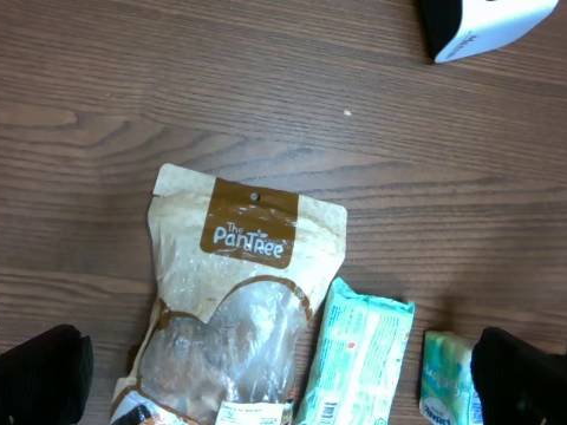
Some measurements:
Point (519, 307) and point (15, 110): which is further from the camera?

point (519, 307)

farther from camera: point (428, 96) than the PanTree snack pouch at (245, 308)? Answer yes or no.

yes

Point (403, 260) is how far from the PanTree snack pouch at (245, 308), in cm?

approx. 15.0 centimetres

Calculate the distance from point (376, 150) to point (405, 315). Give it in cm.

approx. 14.1 centimetres

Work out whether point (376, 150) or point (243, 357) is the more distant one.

point (376, 150)

